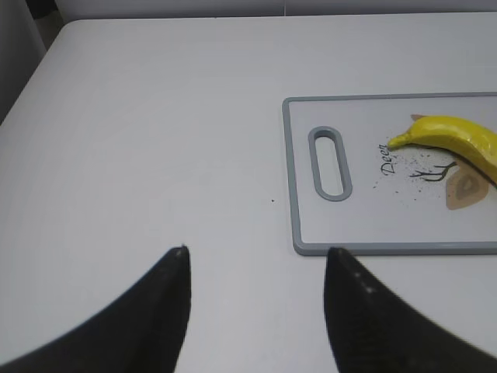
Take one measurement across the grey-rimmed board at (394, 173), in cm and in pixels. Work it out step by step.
Physical span ~ 20.5 cm
Edge pixels: (288, 175), (477, 173)
Span in pixels = sqrt((477 - 288)**2 + (175 - 173)**2) = 189 px
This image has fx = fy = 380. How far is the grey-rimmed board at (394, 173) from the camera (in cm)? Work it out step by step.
Distance from the camera = focal length * physical span / span in pixels = 380 * 20.5 / 189 = 41.2 cm
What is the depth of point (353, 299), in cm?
9.1
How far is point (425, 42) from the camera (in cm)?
58.6
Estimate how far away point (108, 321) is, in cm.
7.7
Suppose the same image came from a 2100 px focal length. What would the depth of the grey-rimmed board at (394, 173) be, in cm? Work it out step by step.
Distance from the camera = focal length * physical span / span in pixels = 2100 * 20.5 / 189 = 227.8 cm
